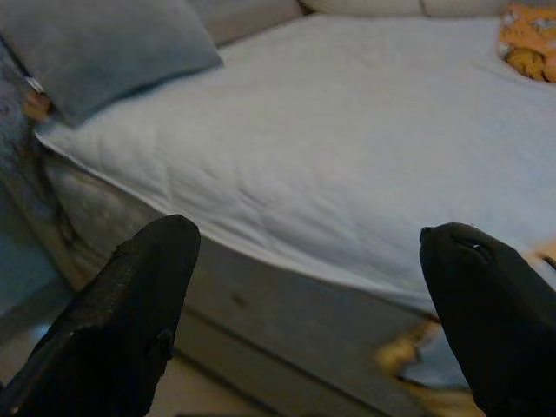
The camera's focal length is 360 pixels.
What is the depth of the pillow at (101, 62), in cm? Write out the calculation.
True size ≈ 40.4 cm
Edges: (22, 62), (220, 62)
Size in pixels = 220 − 22 = 198 px
Distance from the camera = focal length × true size / size in pixels = 360 × 40.4 / 198 = 73.5 cm
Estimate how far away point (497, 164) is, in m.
0.455
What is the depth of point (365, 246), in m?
0.405
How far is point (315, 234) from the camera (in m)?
0.430
